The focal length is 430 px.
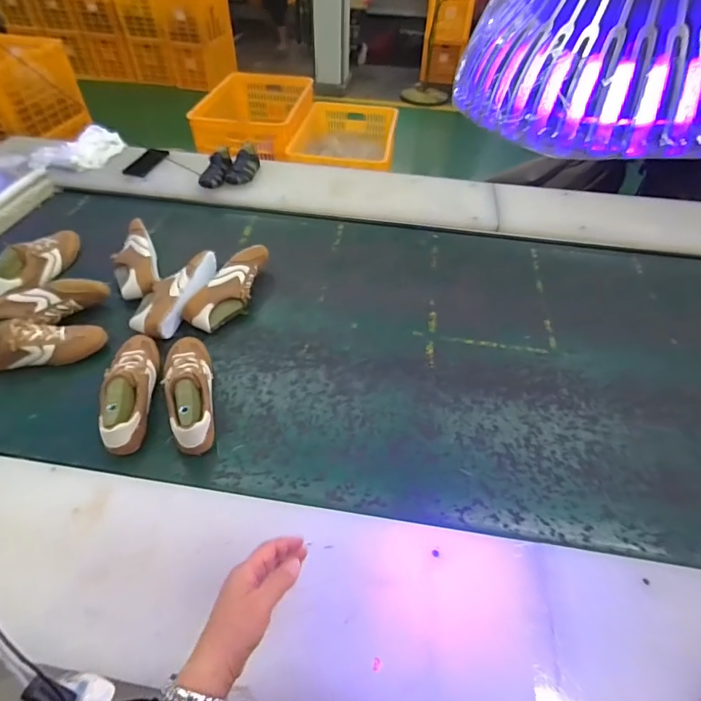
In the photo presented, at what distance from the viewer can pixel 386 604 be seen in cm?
56.6

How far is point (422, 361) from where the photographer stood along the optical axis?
93.0cm

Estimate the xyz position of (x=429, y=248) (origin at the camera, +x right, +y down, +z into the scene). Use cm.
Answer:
(22.0, -28.2, 118.7)

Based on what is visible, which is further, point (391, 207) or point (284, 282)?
point (391, 207)

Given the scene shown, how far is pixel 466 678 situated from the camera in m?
0.519

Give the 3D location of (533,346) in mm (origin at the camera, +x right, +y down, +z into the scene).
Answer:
(412, -9, 968)

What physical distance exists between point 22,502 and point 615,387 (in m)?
1.055

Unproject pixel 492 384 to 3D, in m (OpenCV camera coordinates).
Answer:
(0.291, 0.071, 0.878)

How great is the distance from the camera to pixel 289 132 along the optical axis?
1.876 m

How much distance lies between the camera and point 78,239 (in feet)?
3.689

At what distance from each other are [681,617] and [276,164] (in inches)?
55.04

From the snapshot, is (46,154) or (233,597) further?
(46,154)

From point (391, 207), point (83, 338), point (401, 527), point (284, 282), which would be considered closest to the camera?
point (401, 527)

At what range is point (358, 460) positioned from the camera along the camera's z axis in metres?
0.756

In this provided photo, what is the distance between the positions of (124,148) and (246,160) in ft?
1.466

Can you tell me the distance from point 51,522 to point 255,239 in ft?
2.741

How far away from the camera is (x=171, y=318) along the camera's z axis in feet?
3.029

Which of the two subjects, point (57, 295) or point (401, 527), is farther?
point (57, 295)

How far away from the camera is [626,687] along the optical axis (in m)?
0.519

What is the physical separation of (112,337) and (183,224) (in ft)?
1.579

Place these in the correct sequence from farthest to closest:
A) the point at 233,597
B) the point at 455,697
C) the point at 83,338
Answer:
the point at 83,338, the point at 455,697, the point at 233,597

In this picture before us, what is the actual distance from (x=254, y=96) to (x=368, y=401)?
6.922ft

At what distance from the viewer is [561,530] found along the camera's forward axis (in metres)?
0.682
